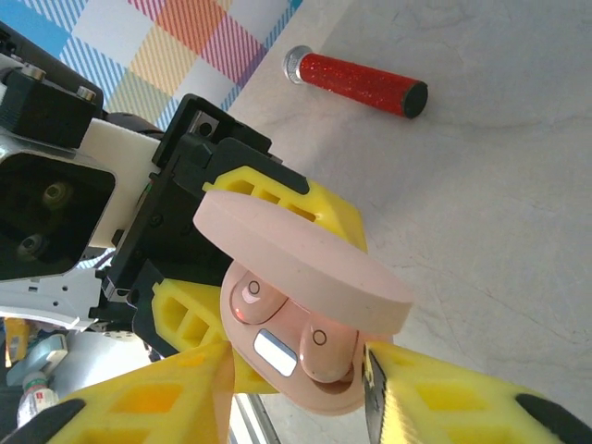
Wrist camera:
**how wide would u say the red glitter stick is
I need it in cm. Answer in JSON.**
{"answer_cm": 3.9}

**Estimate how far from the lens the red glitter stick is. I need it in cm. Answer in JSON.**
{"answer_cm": 41.4}

